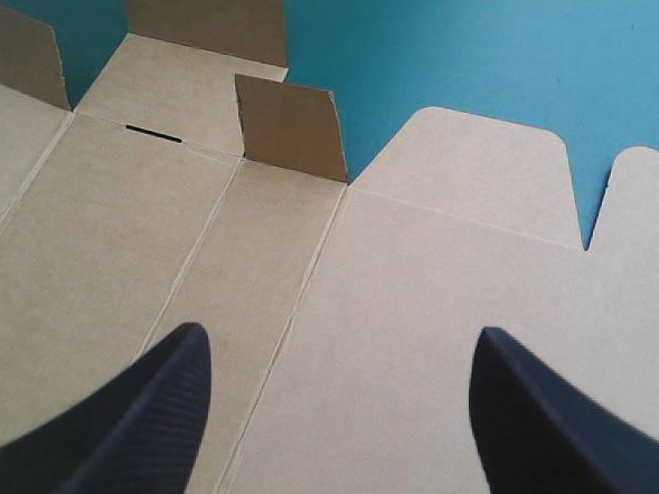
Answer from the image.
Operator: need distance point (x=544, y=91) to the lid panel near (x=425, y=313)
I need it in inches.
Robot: 8.6 inches
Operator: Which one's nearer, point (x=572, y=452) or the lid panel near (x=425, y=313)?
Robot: It's point (x=572, y=452).
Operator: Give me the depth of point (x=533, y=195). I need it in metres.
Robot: 0.422 metres, roughly.
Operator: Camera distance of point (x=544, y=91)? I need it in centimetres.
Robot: It's about 45.8 centimetres away.
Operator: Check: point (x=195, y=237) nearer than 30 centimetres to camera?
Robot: no
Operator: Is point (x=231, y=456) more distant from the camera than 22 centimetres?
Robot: yes
